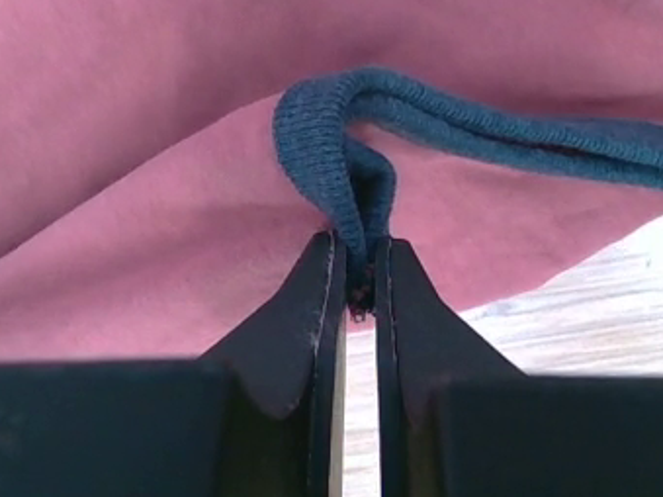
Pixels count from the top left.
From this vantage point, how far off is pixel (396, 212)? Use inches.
8.2 in.
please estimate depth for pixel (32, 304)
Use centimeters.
22.3 cm.
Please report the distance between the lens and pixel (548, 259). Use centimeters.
21.1 cm.
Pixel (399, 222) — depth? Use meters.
0.209 m.
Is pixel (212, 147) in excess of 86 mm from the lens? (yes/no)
Yes.
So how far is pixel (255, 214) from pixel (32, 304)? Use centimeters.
7.1 cm.
